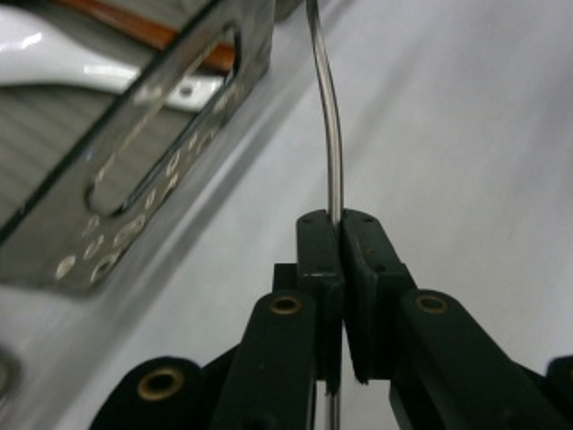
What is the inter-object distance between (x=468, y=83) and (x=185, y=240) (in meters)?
0.180

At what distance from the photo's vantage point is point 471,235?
0.191 meters

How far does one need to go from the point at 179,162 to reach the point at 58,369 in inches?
3.80

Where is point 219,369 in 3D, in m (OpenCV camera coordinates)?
(-0.011, 0.026, 0.065)

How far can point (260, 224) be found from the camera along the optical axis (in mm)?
183

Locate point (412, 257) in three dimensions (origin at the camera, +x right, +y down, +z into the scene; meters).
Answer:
(0.061, 0.020, 0.185)

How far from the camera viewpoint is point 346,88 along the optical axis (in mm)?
211

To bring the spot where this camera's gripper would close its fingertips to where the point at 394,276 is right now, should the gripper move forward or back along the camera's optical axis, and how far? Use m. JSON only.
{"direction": "back", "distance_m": 0.037}

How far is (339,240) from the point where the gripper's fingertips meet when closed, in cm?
1.1

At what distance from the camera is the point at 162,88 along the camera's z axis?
12.4cm

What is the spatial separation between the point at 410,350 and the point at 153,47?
0.656 ft

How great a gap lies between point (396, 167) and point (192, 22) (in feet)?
0.398

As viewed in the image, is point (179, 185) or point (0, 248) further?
point (179, 185)

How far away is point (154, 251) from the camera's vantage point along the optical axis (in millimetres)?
175

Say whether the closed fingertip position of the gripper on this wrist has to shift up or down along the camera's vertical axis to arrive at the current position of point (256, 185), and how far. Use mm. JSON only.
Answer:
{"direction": "up", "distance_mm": 22}

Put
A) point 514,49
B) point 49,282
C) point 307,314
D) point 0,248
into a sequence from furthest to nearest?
point 514,49 → point 49,282 → point 0,248 → point 307,314

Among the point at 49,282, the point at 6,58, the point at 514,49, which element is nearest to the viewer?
the point at 49,282

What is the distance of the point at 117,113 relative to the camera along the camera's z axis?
11.0 cm

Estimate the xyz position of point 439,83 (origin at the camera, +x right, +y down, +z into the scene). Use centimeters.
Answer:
(8.8, -7.5, 21.8)

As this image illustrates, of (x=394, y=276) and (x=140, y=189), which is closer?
(x=394, y=276)

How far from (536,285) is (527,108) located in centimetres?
10.4

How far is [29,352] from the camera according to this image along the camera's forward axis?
0.158m

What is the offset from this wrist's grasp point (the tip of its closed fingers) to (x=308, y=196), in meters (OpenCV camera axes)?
(-0.003, -0.017, 0.077)

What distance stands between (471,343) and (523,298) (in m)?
0.152

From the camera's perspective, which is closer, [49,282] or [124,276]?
[49,282]

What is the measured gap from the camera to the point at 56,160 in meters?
0.182

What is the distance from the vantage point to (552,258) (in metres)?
0.191
